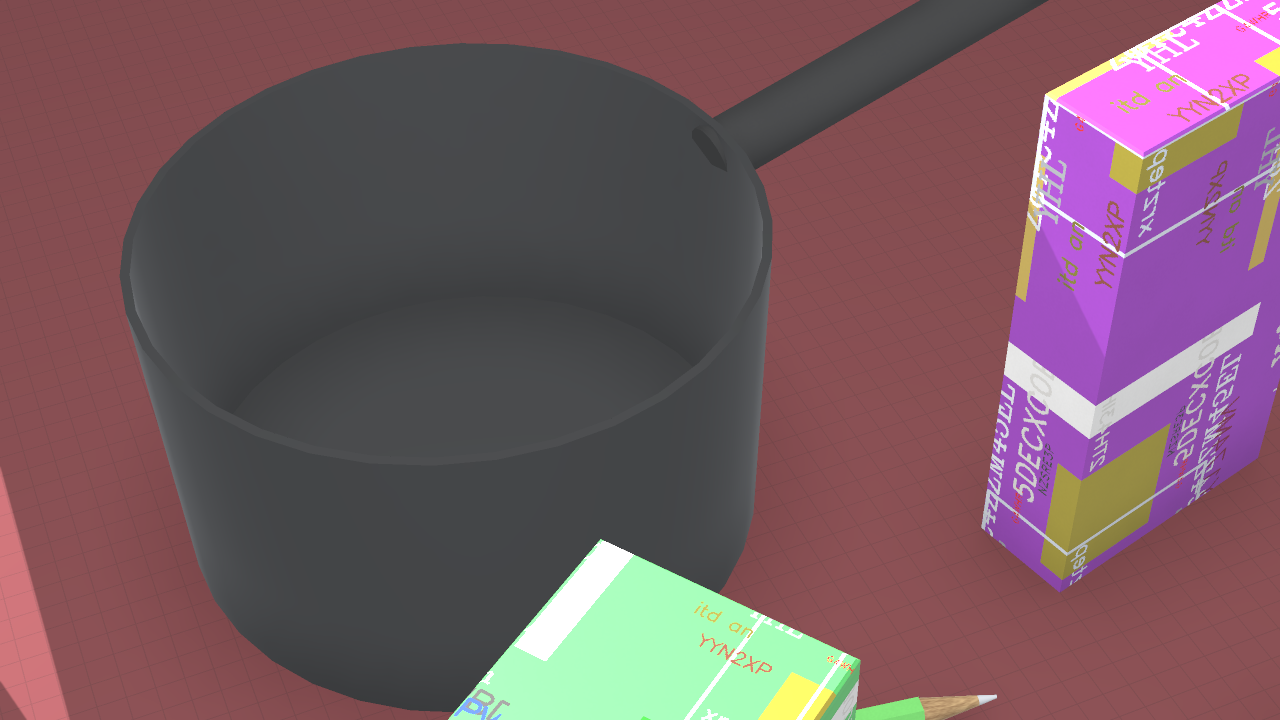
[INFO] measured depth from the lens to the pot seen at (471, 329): 767 mm
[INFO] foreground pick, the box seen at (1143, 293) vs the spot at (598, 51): the box seen at (1143, 293)
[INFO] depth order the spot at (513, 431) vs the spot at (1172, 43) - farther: the spot at (513, 431)
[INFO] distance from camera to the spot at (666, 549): 629 mm
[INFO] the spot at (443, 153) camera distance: 735 mm
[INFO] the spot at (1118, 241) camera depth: 575 mm
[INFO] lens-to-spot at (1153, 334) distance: 614 mm
